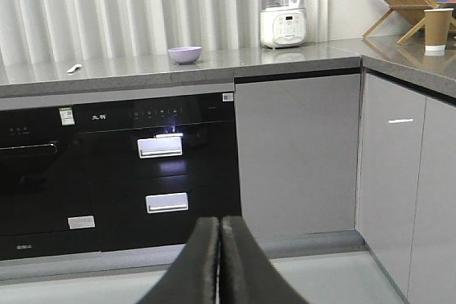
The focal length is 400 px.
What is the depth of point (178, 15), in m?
1.99
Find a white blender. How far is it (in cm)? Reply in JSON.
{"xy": [282, 6], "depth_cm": 181.7}
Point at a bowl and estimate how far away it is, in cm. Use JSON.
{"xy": [184, 55], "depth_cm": 153.6}
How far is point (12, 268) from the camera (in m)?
1.68
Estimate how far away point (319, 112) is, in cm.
150.9
